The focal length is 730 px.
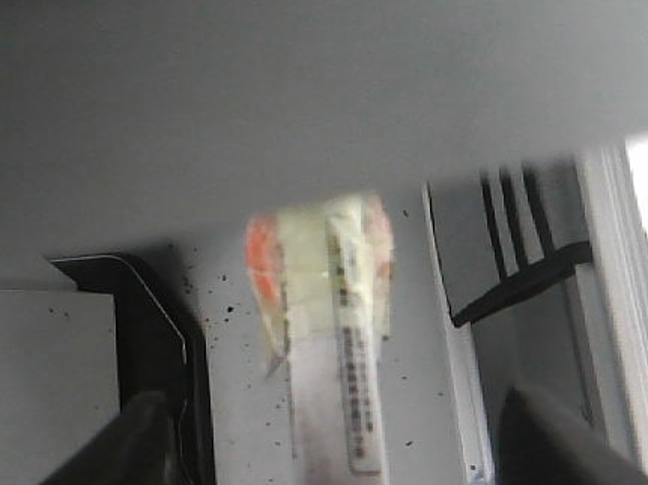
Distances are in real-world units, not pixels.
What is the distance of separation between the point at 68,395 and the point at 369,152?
76.6 centimetres

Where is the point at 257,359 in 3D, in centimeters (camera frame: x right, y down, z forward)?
(-9.8, 17.4, 109.4)

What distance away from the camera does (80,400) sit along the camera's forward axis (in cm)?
79.0

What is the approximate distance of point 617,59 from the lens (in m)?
0.063

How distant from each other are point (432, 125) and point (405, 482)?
1.063m

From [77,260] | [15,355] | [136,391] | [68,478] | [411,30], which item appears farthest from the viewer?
[77,260]

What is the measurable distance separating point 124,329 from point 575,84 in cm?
92.2

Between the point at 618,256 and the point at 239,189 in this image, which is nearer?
the point at 239,189

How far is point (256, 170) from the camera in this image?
0.068 m

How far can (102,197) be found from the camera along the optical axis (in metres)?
0.068

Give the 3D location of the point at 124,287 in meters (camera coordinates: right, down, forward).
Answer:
(-0.259, 0.059, 0.965)

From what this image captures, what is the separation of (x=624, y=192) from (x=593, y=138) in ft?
0.765

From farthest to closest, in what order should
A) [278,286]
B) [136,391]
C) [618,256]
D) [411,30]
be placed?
[136,391] > [618,256] > [278,286] > [411,30]

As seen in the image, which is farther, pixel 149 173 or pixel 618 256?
pixel 618 256

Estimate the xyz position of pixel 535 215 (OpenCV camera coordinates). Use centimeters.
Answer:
(12.8, -1.6, 44.1)

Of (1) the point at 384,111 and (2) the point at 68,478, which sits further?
(2) the point at 68,478

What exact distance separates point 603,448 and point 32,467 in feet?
2.269

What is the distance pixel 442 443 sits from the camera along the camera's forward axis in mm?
1077

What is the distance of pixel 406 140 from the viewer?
67 millimetres

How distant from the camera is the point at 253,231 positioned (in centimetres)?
13.0

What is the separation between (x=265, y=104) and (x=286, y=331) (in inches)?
2.46

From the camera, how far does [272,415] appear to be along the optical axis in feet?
3.529

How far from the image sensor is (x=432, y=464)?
106.9cm
